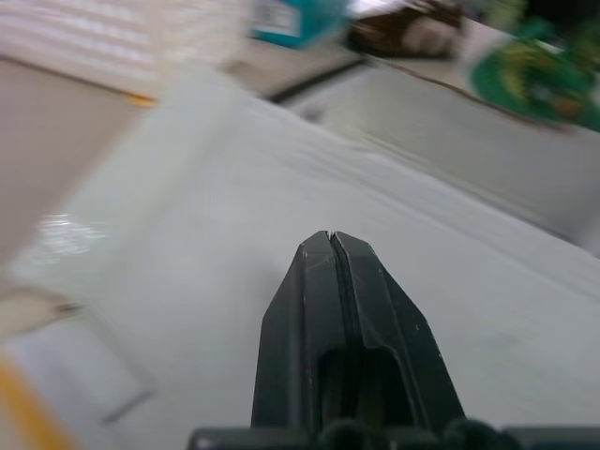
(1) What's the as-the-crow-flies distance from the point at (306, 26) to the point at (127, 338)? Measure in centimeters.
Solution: It's about 32.2 centimeters.
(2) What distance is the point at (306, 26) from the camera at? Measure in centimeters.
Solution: Approximately 34.0 centimeters.
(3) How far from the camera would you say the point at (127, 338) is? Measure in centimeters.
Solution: Roughly 11.1 centimeters.
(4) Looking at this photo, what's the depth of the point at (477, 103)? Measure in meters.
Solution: Maybe 0.300 meters.
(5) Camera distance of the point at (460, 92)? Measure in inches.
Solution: 12.2 inches.
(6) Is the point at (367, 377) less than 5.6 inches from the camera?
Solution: Yes
